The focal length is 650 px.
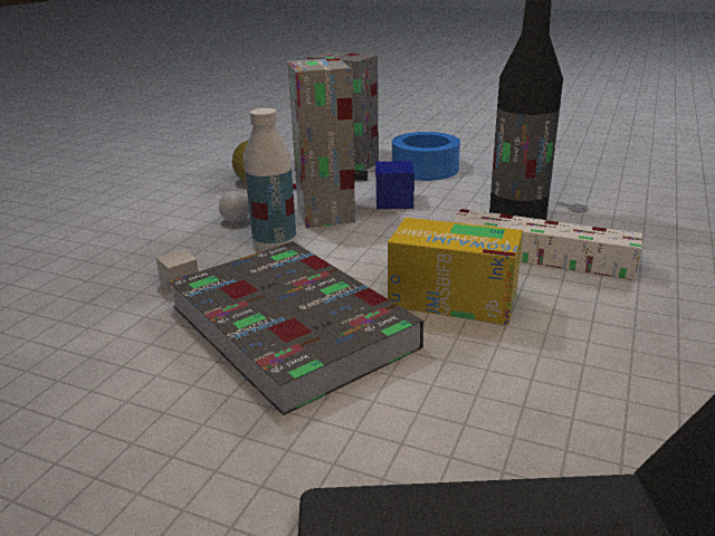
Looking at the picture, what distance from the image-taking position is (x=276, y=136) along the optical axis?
74.3 centimetres

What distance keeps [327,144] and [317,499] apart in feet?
1.626

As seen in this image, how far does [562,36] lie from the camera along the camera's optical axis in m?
2.338

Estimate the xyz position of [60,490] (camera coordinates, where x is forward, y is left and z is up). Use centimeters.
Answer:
(46.0, 21.1, -15.9)

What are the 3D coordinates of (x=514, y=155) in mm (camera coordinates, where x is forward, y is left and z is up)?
(800, -195, 139)

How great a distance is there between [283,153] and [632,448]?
477 millimetres

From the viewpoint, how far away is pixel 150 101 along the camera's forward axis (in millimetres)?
1564

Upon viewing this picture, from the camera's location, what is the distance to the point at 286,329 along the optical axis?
583 millimetres

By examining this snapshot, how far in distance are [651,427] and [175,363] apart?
1.341ft

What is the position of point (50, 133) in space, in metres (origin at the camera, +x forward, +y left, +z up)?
(1.321, 0.628, 0.276)

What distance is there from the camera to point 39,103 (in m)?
1.571

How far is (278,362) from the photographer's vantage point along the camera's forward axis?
539 millimetres

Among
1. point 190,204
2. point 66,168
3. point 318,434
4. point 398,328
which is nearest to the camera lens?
point 318,434

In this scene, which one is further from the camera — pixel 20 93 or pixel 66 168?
pixel 20 93

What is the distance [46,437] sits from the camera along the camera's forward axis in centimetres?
51.0

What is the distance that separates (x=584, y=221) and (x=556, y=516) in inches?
20.71

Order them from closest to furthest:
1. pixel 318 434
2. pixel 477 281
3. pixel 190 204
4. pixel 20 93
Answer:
1. pixel 318 434
2. pixel 477 281
3. pixel 190 204
4. pixel 20 93

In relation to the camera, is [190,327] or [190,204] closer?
[190,327]

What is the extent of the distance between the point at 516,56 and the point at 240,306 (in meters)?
0.441

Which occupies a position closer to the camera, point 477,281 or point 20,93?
point 477,281

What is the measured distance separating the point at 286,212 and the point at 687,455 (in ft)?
1.654

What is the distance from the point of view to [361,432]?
19.91 inches

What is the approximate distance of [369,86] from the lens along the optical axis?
3.331ft
